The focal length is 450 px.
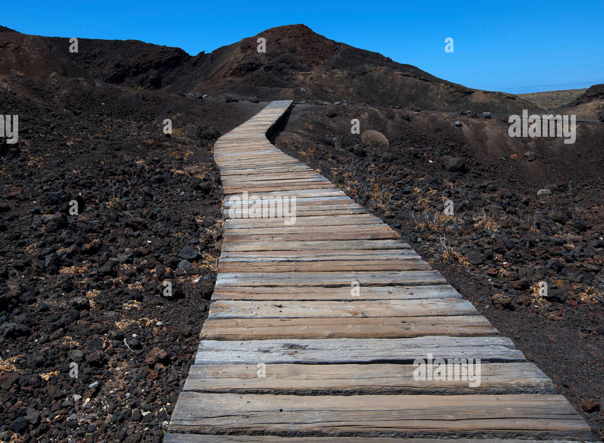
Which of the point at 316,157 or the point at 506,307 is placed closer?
the point at 506,307

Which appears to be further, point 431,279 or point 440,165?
point 440,165

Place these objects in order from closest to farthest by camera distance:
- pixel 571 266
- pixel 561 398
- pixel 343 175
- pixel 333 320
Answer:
pixel 561 398, pixel 333 320, pixel 571 266, pixel 343 175

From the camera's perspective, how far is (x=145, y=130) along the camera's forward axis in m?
10.4

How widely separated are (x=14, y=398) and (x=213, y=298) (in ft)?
4.90

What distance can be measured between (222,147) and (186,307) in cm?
578

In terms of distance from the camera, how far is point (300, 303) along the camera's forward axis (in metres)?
3.21

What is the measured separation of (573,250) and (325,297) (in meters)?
4.79

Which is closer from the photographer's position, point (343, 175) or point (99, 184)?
point (99, 184)

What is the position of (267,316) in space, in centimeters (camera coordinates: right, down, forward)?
(-24, 65, 303)

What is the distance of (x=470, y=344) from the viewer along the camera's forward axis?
9.05ft

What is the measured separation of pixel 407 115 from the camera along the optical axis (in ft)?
50.4

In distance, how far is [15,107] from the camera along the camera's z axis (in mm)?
9537

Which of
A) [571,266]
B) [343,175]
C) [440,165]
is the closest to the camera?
[571,266]

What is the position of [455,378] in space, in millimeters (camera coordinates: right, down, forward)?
(808, 837, 2429)

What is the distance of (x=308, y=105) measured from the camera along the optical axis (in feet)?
53.3

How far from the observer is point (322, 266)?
383cm

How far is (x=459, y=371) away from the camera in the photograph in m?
2.48

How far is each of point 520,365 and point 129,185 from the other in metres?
5.96

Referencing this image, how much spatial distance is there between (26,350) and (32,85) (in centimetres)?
1131

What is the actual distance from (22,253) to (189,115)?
28.4 ft

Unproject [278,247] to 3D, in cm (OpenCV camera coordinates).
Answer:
(-23, 25, 424)

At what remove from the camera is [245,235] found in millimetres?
4542
